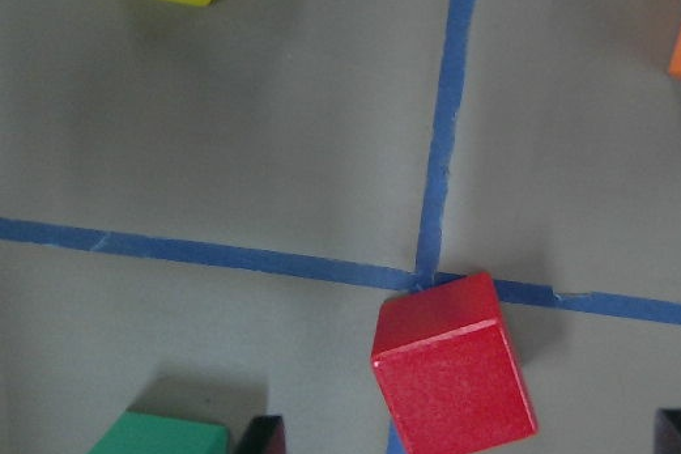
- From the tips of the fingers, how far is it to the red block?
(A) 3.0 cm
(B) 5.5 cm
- B
